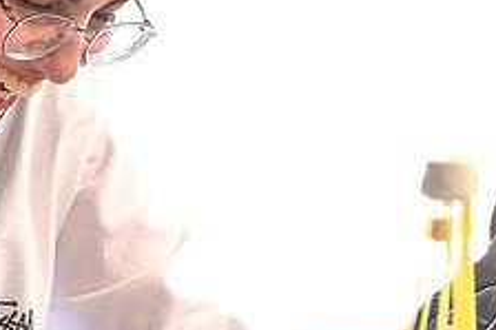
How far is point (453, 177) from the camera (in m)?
1.39
